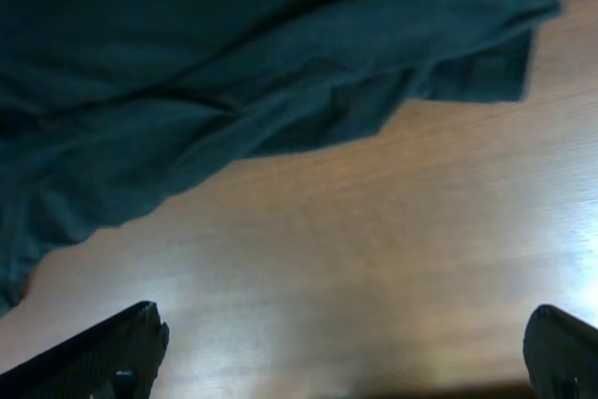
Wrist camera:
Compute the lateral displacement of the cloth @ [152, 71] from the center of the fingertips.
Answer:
Left by 0.163 m.
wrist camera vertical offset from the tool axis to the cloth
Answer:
Up by 0.018 m.
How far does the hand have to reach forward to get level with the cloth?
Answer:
Approximately 0.262 m.
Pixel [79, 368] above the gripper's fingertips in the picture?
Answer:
No.
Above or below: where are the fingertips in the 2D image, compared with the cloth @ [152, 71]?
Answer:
Below.
